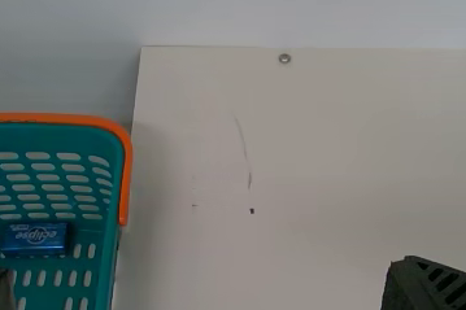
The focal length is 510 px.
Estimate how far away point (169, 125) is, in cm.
55.0
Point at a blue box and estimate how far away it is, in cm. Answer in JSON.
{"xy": [24, 240], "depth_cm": 62.5}
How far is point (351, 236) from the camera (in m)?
0.493
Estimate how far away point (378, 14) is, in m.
0.570
